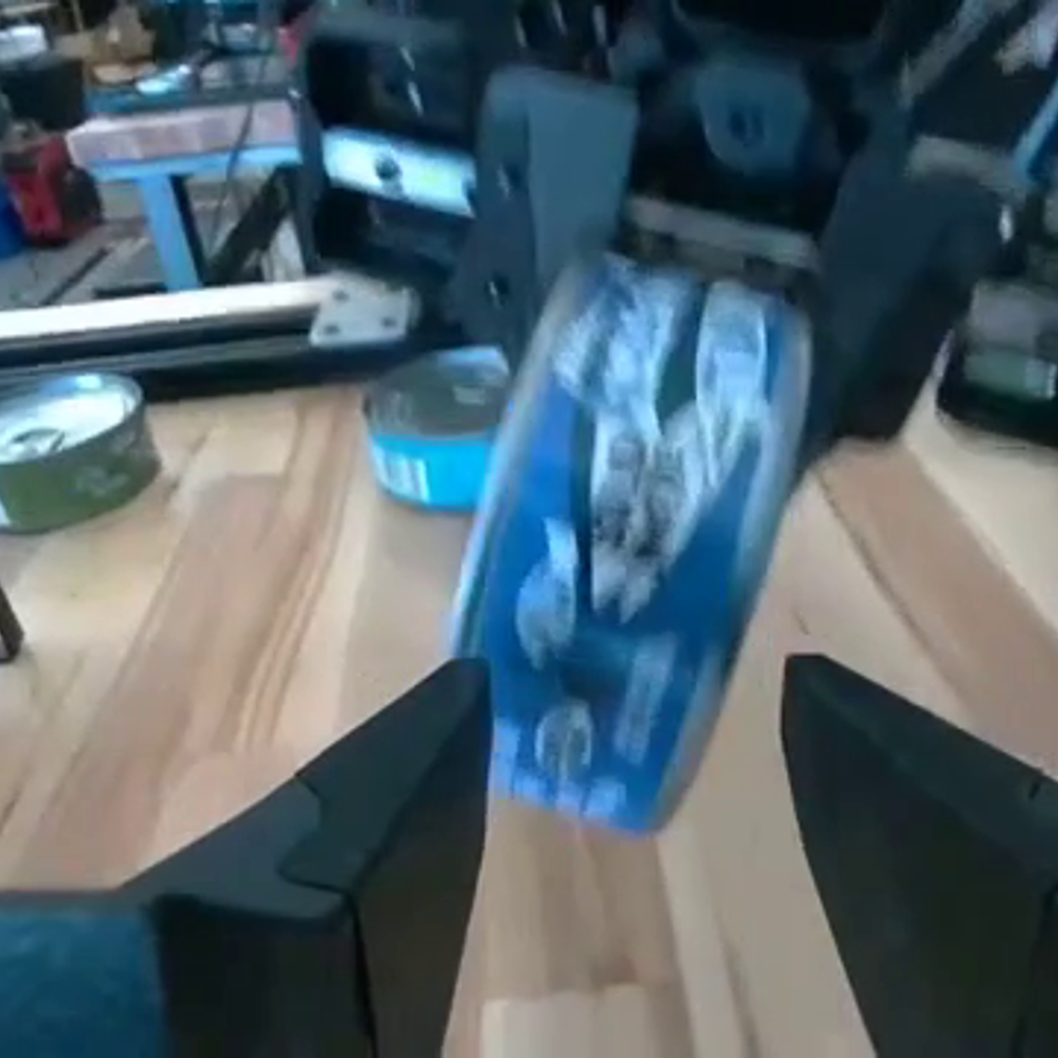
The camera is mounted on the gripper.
The real-world width of the blue tin near (645, 480) is close to 0.036 meters.
The camera sees the blue tin near (645, 480) at a depth of 0.119 meters.
The physical length of the blue tin near (645, 480) comes to roughly 0.071 meters.
